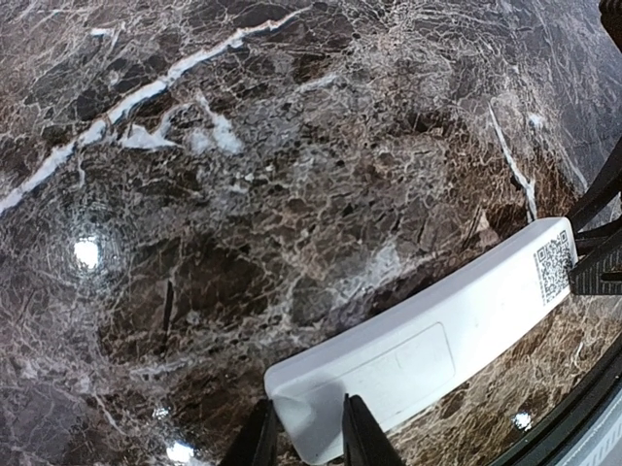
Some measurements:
Where along the depth axis is the panel seen at column 394, row 364, counting from the camera? In centimetres, please. Format: JSON
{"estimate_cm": 9.9}
Find the real distance, not the image one, between the panel seen at column 394, row 364 and the remote control seen at column 428, row 359. In centimetres, please. Format: JSON
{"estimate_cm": 1.3}
Depth of the spot at pixel column 71, row 184 from the viewer? In centimetres, please. Format: JSON
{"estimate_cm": 9.8}
